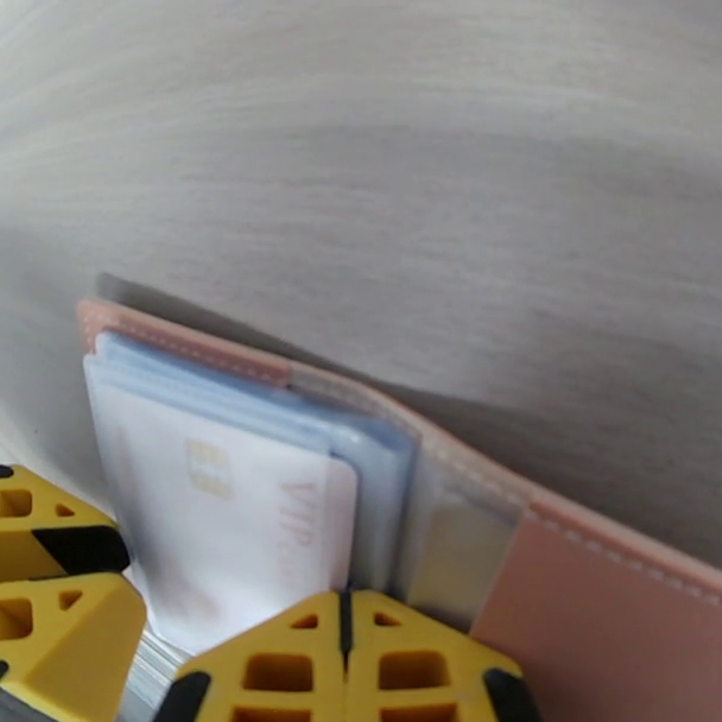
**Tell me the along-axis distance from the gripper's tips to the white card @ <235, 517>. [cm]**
0.8cm

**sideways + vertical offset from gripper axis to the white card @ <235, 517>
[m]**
0.024m left / 0.020m up

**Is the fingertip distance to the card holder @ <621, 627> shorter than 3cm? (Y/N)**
N

